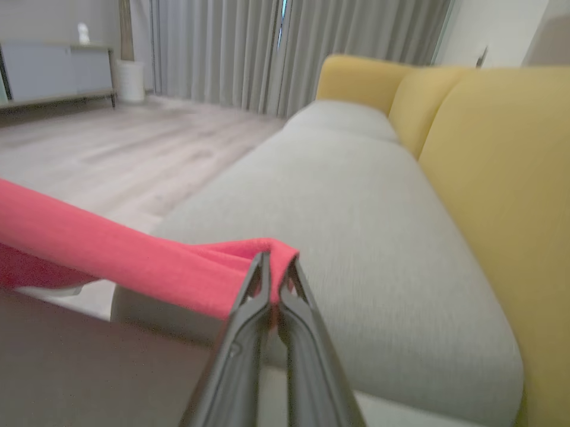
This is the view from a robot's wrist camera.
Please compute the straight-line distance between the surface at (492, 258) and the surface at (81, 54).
277.6 cm

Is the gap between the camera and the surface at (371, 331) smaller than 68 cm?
Yes

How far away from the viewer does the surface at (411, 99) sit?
165.6 cm

